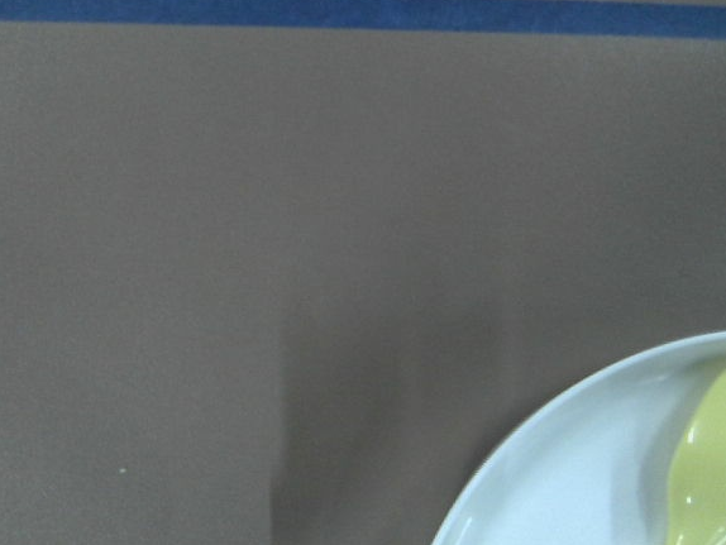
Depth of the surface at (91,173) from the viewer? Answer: Somewhere near 158 millimetres.
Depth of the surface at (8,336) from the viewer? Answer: Somewhere near 157 millimetres.
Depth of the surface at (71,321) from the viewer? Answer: Somewhere near 158 millimetres.
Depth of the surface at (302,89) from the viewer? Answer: Somewhere near 161 millimetres.
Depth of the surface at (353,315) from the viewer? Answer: Somewhere near 163 millimetres.
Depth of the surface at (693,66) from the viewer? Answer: Somewhere near 167 millimetres.
